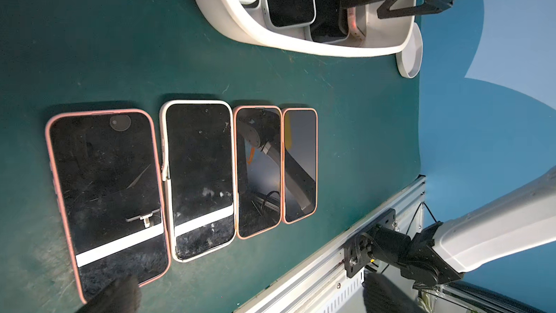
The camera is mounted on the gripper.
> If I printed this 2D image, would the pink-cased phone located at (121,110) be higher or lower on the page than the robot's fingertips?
Higher.
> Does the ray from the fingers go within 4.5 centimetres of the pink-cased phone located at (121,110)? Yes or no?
No.
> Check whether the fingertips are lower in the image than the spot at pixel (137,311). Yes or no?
No.
